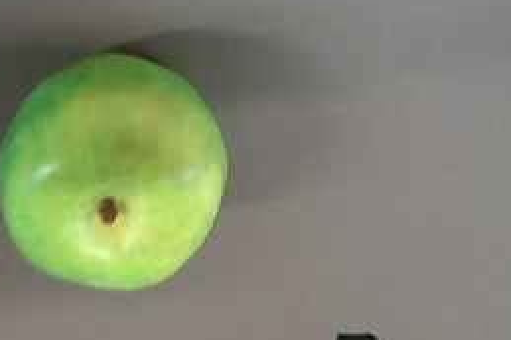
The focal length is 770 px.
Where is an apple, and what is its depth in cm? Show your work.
Location: (111, 170)
Endpoints: (75, 284), (149, 60)
Size in pixels = sqrt((149 - 75)**2 + (284 - 60)**2) = 236 px
Actual size ~ 8.5 cm
Distance = focal length * actual size / size in pixels = 770 * 8.5 / 236 = 27.7 cm
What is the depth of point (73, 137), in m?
0.257
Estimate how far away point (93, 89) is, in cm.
26.4
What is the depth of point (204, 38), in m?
0.298
